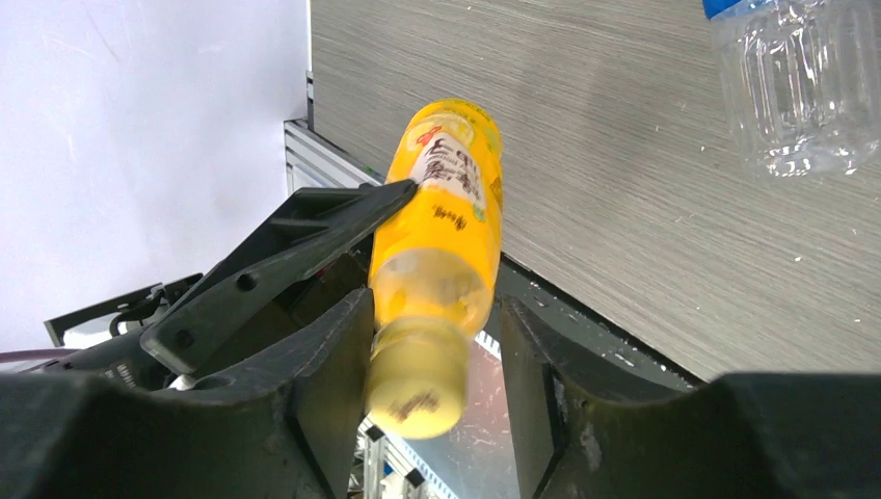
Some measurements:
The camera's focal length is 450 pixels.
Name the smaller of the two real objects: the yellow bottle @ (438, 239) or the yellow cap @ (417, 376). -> the yellow cap
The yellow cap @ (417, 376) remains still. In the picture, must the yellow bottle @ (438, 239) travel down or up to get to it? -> down
